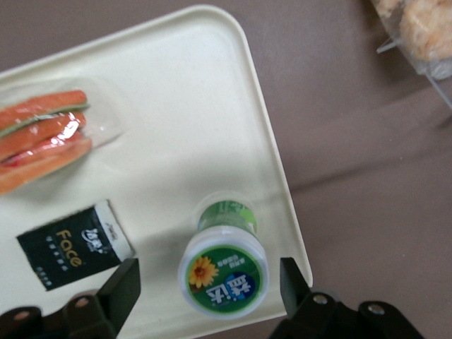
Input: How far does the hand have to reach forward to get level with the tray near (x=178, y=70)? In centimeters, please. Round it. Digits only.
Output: 8
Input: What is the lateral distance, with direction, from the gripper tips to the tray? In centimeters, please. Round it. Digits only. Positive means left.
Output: +3
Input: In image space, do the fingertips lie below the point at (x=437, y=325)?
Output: no
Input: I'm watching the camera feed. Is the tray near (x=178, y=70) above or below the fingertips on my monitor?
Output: above
